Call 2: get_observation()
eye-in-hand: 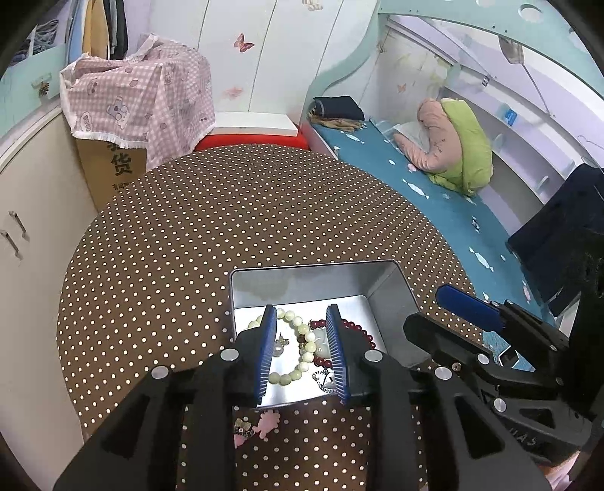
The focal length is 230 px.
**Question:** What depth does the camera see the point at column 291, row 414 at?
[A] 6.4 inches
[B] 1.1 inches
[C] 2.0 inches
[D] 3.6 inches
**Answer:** [A]

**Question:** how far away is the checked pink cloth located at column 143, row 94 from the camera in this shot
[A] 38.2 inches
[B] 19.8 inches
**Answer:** [B]

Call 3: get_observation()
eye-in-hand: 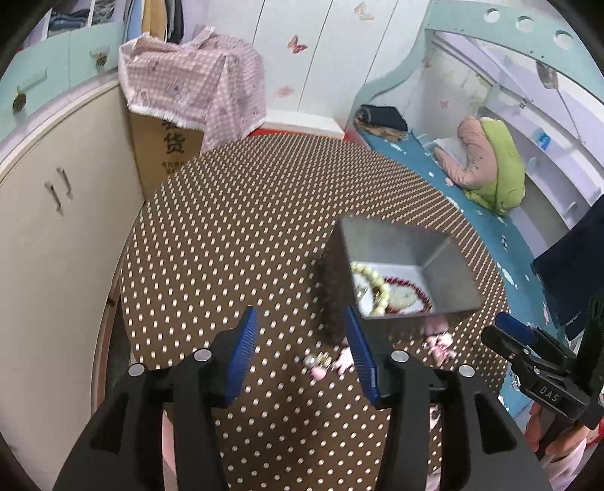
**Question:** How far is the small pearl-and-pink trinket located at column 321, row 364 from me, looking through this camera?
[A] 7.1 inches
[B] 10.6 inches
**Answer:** [A]

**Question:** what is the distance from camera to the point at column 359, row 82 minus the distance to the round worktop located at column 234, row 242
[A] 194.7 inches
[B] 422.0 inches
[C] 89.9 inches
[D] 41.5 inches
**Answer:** [D]

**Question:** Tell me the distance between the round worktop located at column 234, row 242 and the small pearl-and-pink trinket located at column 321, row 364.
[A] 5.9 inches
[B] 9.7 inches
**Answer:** [A]

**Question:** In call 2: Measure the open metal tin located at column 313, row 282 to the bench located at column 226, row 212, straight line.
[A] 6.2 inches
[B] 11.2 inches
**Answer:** [A]

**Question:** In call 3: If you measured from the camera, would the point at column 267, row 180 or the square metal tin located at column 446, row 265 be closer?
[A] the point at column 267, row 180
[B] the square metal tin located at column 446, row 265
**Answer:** [B]

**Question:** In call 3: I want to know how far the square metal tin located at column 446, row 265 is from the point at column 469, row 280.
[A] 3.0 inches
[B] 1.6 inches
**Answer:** [B]

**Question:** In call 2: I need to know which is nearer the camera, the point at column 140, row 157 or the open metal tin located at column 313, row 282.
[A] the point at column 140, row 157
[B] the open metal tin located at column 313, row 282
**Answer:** [B]

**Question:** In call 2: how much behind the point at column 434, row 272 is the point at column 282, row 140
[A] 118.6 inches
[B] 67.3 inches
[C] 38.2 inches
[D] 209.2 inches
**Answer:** [C]

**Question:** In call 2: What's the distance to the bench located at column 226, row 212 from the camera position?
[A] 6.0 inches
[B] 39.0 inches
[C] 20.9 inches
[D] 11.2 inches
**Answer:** [D]

